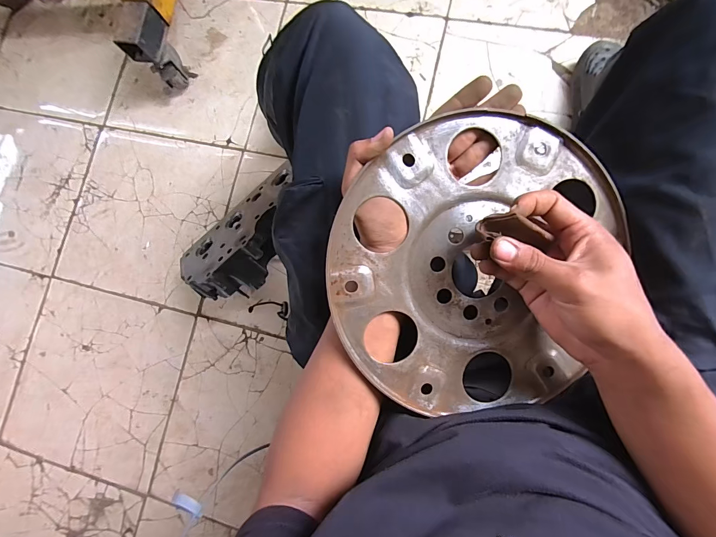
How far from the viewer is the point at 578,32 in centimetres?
77.6

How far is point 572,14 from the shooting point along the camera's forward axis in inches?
30.76

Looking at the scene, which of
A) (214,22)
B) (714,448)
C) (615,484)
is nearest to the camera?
(714,448)

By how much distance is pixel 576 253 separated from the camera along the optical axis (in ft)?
0.846

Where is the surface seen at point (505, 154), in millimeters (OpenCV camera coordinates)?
(127, -98, 302)

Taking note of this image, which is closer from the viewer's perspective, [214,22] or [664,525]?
[664,525]

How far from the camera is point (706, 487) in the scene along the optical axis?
24.1 cm

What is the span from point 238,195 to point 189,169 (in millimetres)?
141

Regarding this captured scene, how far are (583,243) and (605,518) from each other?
0.194 m

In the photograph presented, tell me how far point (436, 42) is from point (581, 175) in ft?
2.187

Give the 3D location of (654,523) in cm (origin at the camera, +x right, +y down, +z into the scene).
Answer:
(21.8, 18.7, 25.7)

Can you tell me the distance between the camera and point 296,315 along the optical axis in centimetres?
37.9

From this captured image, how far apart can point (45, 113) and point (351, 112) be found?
1046 millimetres

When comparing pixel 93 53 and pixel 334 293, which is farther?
pixel 93 53

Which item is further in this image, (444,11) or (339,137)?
(444,11)

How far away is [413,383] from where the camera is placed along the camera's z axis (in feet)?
1.028

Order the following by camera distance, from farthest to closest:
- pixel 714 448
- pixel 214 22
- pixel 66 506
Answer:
pixel 214 22 > pixel 66 506 > pixel 714 448

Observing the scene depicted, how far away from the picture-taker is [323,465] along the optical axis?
0.984 ft

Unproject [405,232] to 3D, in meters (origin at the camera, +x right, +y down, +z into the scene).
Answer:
(0.040, -0.031, 0.299)

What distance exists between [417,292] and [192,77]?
0.886 metres

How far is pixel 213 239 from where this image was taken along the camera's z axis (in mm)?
719

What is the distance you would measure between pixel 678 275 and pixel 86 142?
1183 mm

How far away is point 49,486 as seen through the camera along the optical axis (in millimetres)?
786
